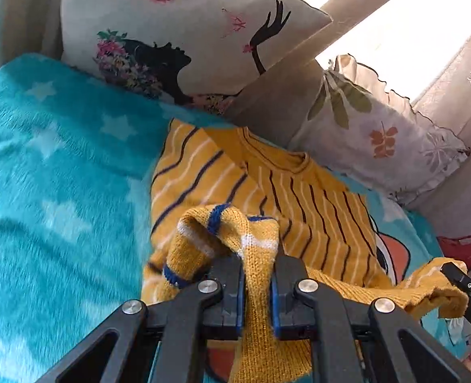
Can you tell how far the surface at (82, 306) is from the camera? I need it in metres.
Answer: About 0.17 metres
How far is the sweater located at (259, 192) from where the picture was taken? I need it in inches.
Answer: About 12 inches
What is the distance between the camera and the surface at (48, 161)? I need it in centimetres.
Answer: About 23 centimetres
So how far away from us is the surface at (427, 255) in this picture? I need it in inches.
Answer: About 19 inches
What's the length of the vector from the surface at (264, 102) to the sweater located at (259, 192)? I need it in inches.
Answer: About 9 inches
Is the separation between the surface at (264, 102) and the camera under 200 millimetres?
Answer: No
